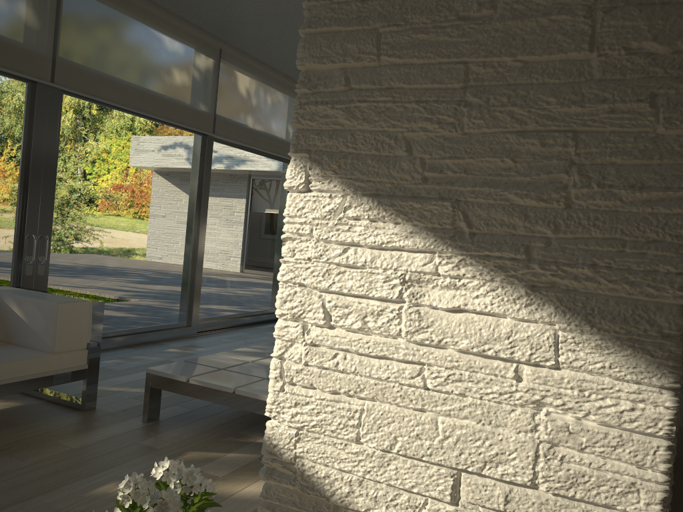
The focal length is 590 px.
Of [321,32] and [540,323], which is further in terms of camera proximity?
[321,32]

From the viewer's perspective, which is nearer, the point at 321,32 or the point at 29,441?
the point at 321,32

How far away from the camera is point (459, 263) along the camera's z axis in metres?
0.99

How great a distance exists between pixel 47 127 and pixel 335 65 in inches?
157

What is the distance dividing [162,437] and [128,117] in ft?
10.1

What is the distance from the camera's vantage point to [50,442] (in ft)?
9.62

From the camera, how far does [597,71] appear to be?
0.91 m

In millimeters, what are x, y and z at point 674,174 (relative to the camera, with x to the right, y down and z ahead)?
(486, -108, 863)

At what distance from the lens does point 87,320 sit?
3389 mm

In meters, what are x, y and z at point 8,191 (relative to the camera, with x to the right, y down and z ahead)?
(-2.37, -0.40, 4.21)

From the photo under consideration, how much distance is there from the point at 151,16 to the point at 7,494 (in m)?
4.14

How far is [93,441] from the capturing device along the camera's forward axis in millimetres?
2991

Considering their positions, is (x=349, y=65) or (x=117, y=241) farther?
(x=117, y=241)

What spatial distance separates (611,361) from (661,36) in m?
0.49

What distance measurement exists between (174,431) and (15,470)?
840mm

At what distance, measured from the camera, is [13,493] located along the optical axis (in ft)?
7.78

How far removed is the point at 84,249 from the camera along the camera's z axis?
4839 millimetres

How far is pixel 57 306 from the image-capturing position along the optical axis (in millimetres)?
3207

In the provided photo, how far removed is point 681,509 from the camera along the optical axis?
280 centimetres

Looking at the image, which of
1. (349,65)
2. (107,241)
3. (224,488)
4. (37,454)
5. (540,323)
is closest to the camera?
(540,323)

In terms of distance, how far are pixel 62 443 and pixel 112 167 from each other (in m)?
2.73

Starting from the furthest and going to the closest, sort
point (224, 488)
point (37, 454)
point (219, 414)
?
point (219, 414) → point (37, 454) → point (224, 488)

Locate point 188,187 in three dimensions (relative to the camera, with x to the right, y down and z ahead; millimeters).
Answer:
(-1526, -606, 5897)
